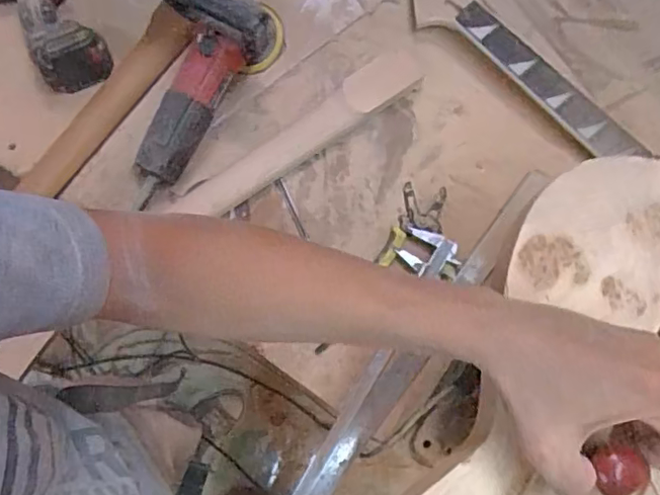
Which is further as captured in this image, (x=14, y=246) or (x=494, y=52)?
(x=494, y=52)

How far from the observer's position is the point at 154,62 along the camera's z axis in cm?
73.2

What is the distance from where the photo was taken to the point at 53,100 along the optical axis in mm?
732

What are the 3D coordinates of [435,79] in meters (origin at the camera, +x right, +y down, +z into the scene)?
(0.136, -0.220, 0.779)

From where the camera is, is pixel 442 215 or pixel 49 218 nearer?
pixel 49 218

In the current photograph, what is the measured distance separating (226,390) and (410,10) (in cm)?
89.5

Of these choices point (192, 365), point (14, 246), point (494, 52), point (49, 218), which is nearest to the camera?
point (14, 246)

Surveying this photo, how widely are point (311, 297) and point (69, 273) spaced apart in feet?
0.459

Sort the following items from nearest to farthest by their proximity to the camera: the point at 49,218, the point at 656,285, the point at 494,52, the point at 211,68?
the point at 49,218, the point at 656,285, the point at 211,68, the point at 494,52

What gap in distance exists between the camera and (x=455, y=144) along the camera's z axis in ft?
2.512

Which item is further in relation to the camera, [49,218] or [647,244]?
[647,244]

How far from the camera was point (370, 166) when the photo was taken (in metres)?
0.749

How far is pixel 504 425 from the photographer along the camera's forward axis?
0.376m

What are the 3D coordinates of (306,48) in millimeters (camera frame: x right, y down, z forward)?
(-35, -265, 771)

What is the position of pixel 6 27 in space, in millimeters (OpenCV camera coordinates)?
(-441, -299, 743)

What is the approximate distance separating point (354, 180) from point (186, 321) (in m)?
0.423

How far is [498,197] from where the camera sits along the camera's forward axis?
724 mm

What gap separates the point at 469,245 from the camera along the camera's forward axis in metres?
0.726

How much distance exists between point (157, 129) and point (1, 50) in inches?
10.42

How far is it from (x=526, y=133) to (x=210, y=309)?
539mm

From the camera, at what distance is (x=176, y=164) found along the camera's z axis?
673 mm

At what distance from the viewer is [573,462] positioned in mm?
321

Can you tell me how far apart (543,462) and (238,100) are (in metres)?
0.583
